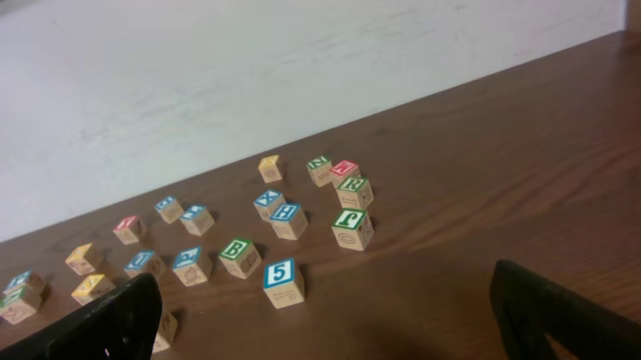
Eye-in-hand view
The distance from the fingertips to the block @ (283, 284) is 0.21 metres.
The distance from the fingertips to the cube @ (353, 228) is 0.23 metres.
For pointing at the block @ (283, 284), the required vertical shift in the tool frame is down.
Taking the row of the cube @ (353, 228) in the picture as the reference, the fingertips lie below it.
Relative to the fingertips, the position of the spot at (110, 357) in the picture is lower.
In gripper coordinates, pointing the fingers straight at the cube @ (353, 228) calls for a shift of 0.03 metres to the right and 0.11 metres down.
